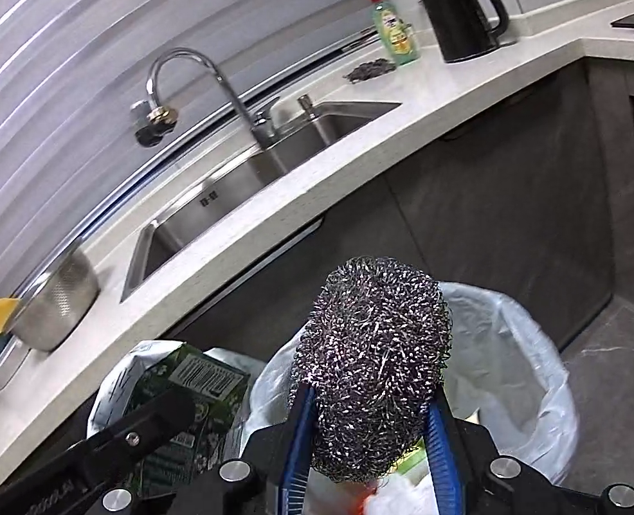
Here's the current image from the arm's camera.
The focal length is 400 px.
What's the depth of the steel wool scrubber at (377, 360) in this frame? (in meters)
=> 0.109m
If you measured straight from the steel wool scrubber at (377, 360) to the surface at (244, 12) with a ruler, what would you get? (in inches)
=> 43.6in
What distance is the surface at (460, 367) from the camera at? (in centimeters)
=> 38.2cm
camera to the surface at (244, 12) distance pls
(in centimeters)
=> 93.4cm
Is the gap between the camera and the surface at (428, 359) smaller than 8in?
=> yes
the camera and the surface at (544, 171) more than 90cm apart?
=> no
